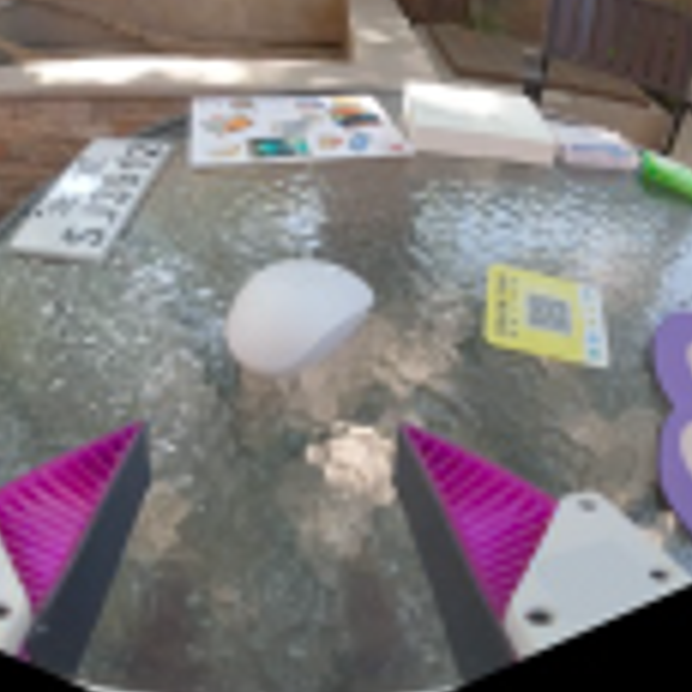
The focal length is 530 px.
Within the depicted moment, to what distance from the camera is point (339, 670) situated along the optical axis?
0.187 m

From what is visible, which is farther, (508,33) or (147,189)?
(508,33)

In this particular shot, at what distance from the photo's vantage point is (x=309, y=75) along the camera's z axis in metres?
1.288

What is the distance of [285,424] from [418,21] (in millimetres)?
3021

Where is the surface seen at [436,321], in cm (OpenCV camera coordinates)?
(5.7, -1.4, 33.0)

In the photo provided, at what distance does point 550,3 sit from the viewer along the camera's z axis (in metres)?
1.142

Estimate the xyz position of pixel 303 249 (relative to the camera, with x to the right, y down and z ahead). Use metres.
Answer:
(-0.029, -0.068, 0.367)

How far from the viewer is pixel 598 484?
0.838 ft

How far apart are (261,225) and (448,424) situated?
0.668ft

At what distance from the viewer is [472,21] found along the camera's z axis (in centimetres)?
288.4

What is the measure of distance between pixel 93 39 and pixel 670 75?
3.200 m

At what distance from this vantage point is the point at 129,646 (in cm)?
18.1

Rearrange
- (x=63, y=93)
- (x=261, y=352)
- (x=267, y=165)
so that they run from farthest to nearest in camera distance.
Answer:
(x=63, y=93) > (x=267, y=165) > (x=261, y=352)

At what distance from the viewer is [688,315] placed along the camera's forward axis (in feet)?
1.136

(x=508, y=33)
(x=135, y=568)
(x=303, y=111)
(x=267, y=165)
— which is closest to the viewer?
(x=135, y=568)

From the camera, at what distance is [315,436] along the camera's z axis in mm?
267

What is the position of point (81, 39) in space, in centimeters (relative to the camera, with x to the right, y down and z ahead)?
(-167.0, -191.3, 262.6)

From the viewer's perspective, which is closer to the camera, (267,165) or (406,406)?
(406,406)

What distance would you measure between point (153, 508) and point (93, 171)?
12.68 inches

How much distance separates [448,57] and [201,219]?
2.276 meters

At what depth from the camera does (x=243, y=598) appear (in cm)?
20.6

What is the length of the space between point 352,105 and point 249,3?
8.887 feet

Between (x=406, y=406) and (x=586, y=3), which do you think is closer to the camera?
(x=406, y=406)
